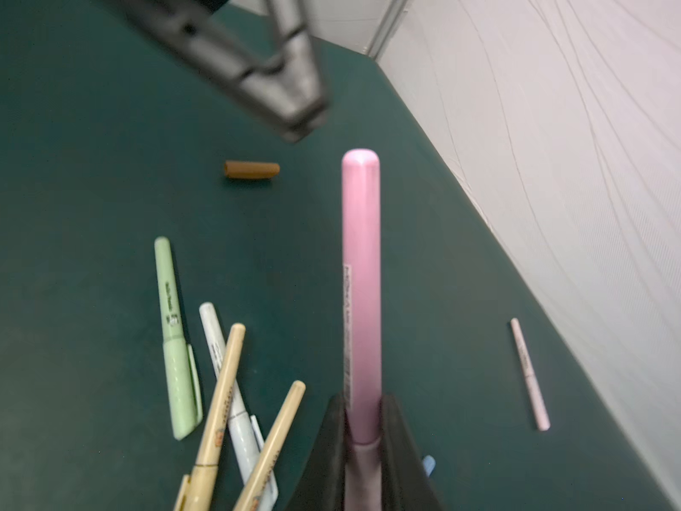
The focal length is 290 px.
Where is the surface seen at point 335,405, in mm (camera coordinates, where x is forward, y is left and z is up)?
(87, 1, -41)

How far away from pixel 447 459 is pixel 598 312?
376mm

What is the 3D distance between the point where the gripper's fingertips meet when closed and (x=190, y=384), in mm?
152

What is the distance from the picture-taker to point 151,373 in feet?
0.665

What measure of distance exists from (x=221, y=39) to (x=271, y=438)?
200mm

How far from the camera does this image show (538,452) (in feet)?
1.054

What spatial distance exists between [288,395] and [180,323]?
92mm

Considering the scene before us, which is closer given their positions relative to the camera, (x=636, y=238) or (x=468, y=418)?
(x=468, y=418)

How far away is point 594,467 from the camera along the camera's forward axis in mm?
350

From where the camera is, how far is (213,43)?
66 millimetres

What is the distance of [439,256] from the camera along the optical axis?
42.3 cm

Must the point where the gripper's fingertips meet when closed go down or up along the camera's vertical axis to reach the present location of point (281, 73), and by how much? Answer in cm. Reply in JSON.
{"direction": "up", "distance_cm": 9.0}

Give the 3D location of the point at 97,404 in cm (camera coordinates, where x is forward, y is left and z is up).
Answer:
(18.5, 14.3, -8.2)

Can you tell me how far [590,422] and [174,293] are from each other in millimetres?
548

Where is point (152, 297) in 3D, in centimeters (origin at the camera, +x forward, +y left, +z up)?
(22.6, 13.8, -2.8)

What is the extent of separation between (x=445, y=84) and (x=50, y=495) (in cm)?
73.9

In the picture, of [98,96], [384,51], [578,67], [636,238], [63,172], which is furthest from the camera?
[384,51]

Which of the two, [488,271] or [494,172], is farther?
[494,172]

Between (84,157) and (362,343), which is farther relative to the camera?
(84,157)

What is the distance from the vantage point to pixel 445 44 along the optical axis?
589 millimetres

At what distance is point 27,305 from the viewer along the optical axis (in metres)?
0.194

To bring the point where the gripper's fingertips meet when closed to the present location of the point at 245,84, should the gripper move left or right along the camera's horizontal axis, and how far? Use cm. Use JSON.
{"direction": "left", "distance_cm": 3.0}

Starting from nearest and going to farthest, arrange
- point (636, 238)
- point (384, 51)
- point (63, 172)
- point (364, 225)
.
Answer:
point (364, 225) → point (63, 172) → point (636, 238) → point (384, 51)

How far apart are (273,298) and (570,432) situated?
1.366ft

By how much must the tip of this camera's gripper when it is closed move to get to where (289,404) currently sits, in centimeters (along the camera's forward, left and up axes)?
(10.7, 4.1, -4.7)

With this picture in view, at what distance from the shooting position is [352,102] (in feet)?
1.779

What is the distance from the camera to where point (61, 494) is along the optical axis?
0.536 feet
